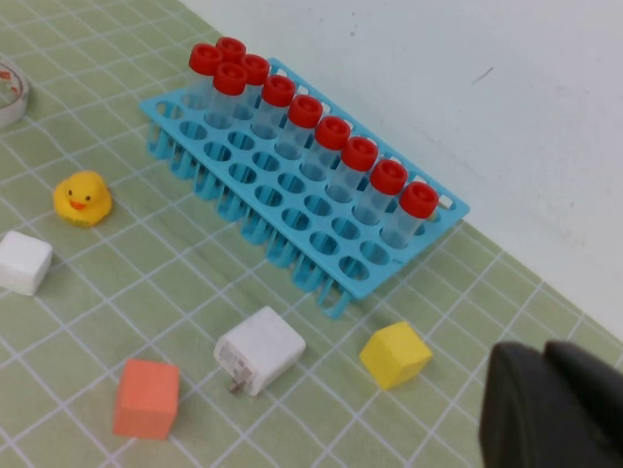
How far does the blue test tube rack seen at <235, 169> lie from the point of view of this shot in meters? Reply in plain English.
Roughly 0.642 metres.
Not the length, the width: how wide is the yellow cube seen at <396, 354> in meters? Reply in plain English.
I'd estimate 0.047 metres.
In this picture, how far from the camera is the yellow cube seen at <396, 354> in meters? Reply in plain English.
Looks like 0.543 metres.
